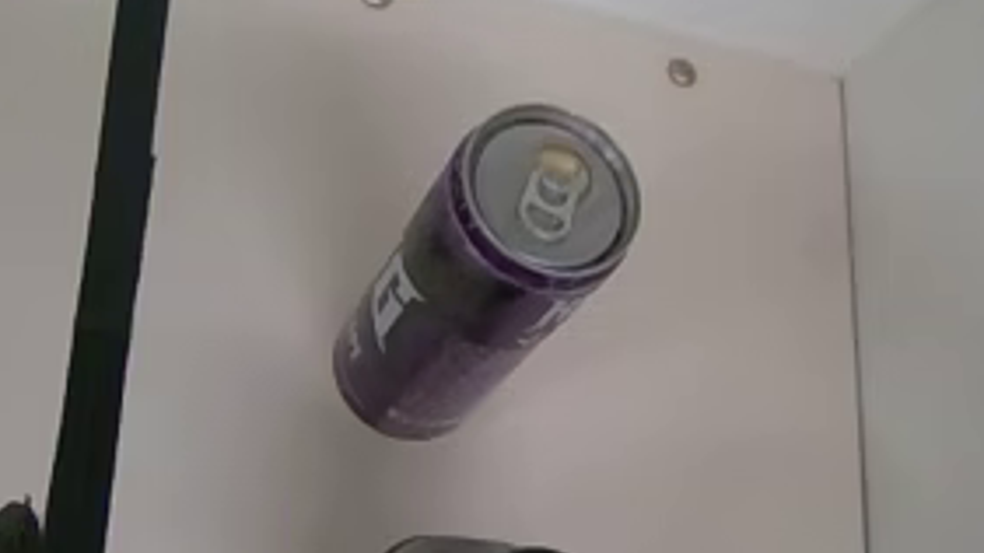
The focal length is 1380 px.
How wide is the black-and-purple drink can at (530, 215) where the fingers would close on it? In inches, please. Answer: approx. 2.1 inches
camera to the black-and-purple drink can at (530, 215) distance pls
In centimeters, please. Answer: approx. 38.9 centimeters
